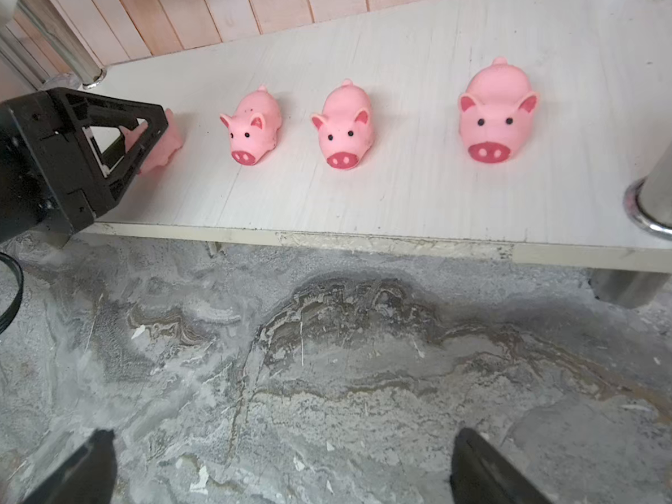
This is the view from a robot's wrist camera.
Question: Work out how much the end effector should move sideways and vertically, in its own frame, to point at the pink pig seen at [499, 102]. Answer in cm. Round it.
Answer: right by 10 cm, then up by 6 cm

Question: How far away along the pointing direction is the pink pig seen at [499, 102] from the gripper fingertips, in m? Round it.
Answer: 0.12 m

